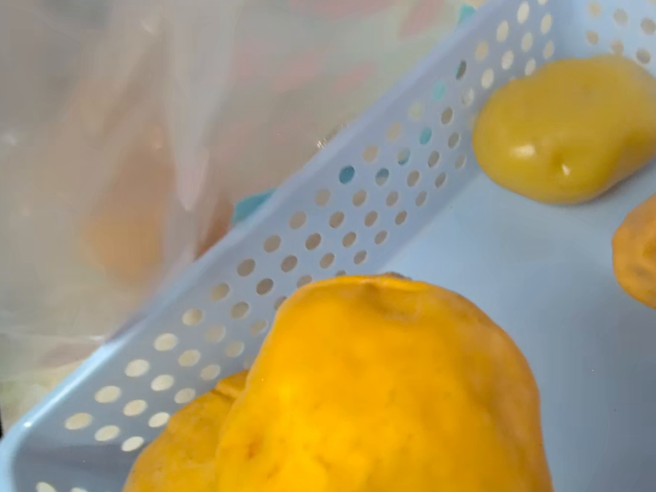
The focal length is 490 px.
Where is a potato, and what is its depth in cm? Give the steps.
Location: (570, 126)
Endpoints: (542, 68), (601, 193)
Span in the image = √((601 − 542)² + (193 − 68)²) = 138 px
Physical span ≈ 6.3 cm
Depth = focal length × physical span ÷ span in the image = 490 × 6.3 ÷ 138 = 22.4 cm
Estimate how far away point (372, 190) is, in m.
0.237
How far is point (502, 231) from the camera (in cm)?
25.6
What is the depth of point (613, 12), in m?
0.241
